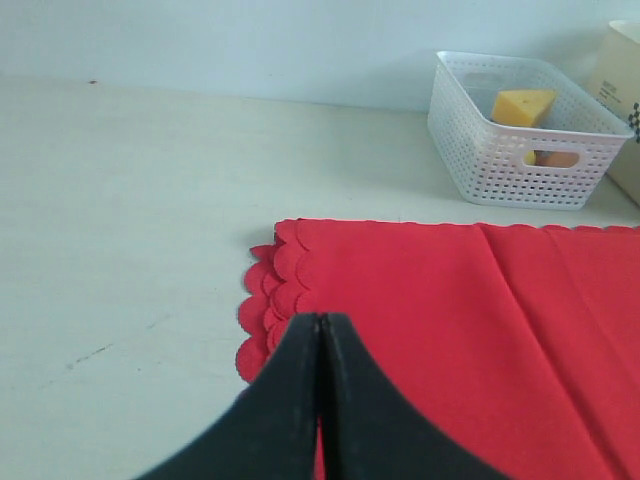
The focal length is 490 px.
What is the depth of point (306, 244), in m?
0.404
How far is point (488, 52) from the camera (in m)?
0.632
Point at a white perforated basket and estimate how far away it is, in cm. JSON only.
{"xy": [483, 152], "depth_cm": 46.4}
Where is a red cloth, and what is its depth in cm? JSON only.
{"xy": [503, 329], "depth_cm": 35.2}
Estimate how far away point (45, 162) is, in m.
0.482
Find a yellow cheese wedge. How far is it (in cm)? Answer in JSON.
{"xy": [518, 107], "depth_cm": 51.2}
